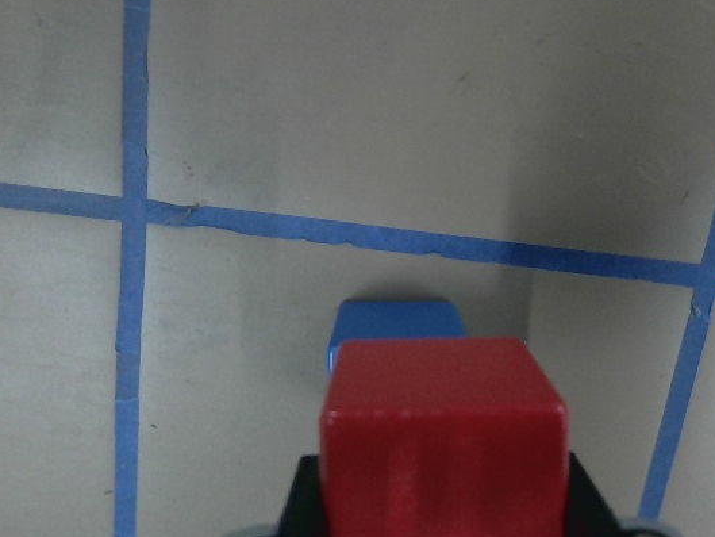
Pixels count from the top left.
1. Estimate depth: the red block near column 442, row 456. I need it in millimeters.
127
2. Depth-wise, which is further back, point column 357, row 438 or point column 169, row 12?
point column 169, row 12
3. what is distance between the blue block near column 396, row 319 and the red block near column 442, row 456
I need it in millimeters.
117
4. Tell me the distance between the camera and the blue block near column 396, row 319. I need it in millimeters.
243
